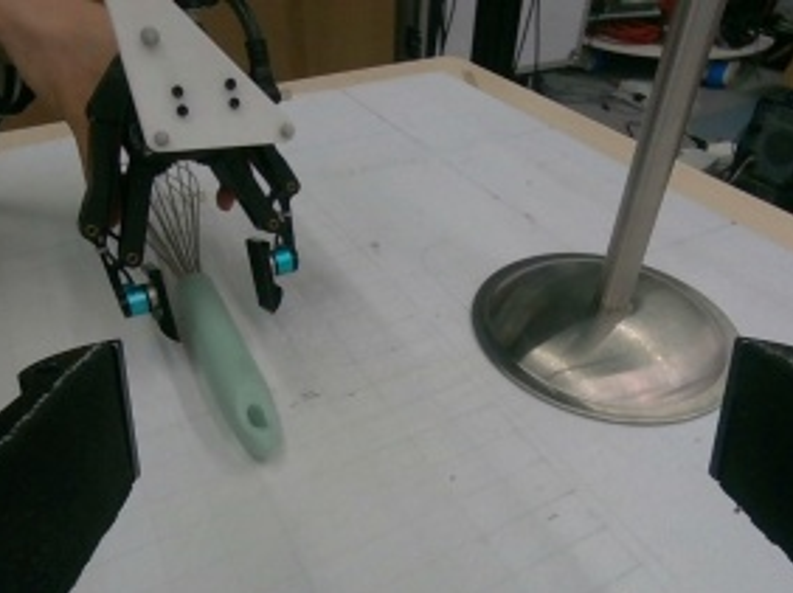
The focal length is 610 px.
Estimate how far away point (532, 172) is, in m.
0.499
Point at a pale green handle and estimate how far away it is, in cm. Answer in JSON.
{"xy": [209, 335], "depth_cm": 30.9}
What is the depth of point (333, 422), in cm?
29.4
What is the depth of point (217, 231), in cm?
43.1
